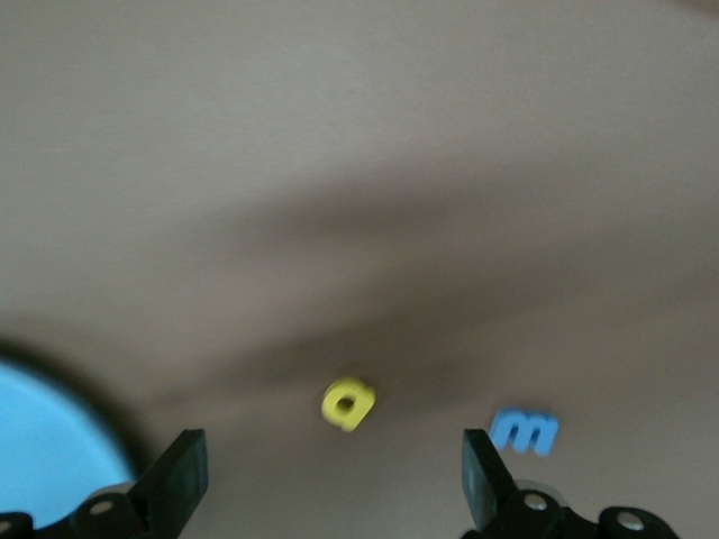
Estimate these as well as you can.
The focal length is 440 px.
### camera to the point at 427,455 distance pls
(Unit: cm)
26.1 cm

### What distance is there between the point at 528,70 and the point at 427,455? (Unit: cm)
21.9 cm

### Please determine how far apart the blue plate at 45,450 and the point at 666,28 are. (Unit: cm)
38.7 cm

